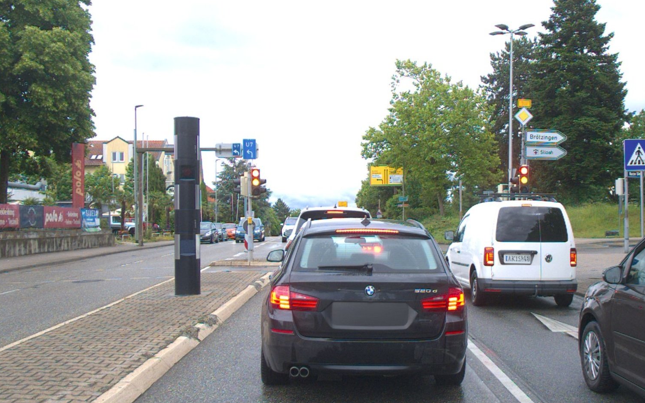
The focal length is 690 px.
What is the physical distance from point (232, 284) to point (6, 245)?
659 inches

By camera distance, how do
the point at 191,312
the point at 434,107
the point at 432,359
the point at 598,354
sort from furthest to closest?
the point at 434,107
the point at 191,312
the point at 598,354
the point at 432,359

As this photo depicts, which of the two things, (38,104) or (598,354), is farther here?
(38,104)

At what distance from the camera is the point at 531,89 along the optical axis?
203ft

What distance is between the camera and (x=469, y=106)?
52.3 metres

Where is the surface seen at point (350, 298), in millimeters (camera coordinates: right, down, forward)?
(215, 716, 5353)

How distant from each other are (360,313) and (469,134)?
5470cm

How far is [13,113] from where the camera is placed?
38.8 metres

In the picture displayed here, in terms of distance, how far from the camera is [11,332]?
9440mm

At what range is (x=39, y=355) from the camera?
22.7 ft

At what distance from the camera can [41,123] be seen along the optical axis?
3844 cm

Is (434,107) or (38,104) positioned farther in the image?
(434,107)

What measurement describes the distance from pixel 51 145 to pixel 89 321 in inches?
1338

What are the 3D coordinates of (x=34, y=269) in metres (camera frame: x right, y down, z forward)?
(-9.66, 2.19, 23.74)

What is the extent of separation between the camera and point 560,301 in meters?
11.7

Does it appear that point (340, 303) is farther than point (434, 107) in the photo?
No

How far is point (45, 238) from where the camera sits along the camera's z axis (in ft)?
103

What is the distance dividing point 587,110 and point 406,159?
1555cm

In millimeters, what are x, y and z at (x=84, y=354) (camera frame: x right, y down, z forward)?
(-2377, 1456, 7029)

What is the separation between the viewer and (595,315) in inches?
249

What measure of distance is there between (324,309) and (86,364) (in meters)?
2.59

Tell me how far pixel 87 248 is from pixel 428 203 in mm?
31349

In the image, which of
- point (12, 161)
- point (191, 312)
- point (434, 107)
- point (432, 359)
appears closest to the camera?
point (432, 359)
